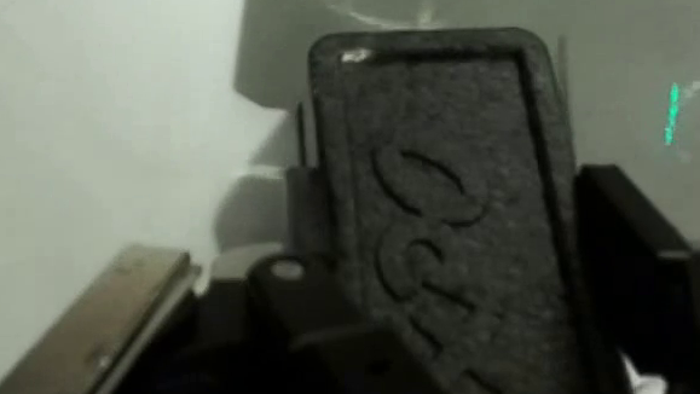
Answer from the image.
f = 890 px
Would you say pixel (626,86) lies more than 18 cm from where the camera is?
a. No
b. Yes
b
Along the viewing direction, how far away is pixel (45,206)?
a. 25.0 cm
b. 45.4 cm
a
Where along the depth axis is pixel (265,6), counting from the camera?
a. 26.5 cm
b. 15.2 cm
a
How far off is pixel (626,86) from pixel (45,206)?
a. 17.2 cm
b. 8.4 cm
a
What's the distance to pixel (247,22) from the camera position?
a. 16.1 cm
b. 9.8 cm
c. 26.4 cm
c
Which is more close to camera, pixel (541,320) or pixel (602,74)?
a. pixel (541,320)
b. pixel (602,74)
a
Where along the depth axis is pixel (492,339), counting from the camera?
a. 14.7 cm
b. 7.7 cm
a
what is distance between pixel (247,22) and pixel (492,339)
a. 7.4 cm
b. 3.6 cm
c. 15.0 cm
c
